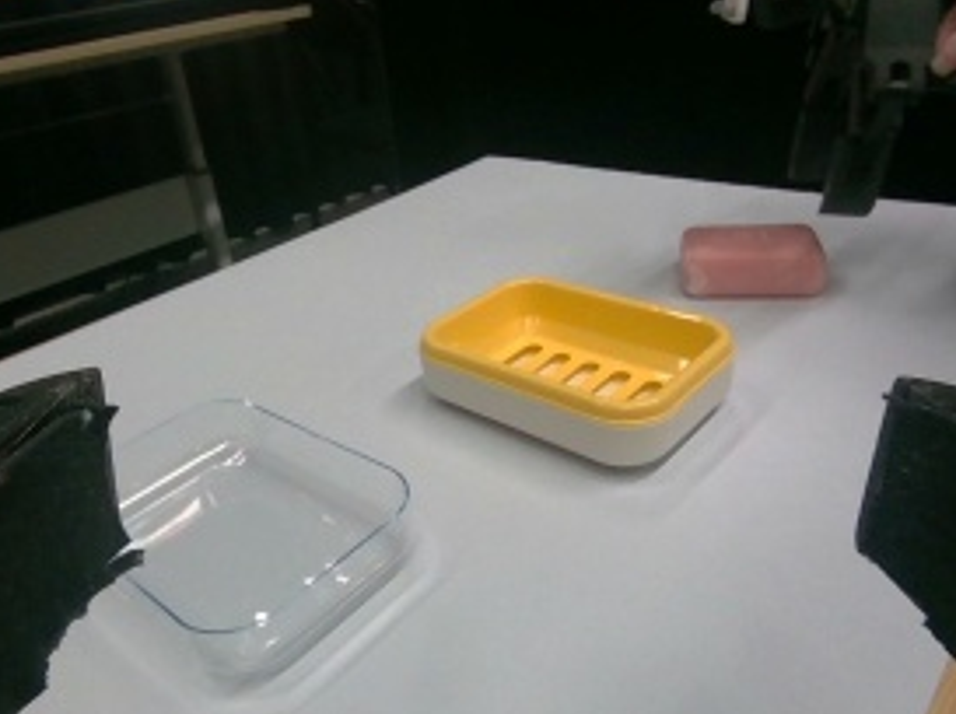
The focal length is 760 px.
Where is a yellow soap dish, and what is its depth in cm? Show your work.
Location: (590, 365)
Edges: (427, 335), (719, 405)
Size in the image = sqrt((719 - 427)^2 + (405 - 335)^2) = 300 px
Physical size: about 13.8 cm
Distance from the camera = focal length * physical size / size in the image = 760 * 13.8 / 300 = 35.0 cm
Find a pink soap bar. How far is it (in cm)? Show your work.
Location: (740, 260)
Edges: (681, 260), (824, 260)
Size in the image = 824 - 681 = 143 px
Physical size: about 7.7 cm
Distance from the camera = focal length * physical size / size in the image = 760 * 7.7 / 143 = 40.9 cm
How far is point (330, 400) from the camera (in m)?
0.398
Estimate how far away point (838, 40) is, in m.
0.387
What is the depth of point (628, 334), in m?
0.377
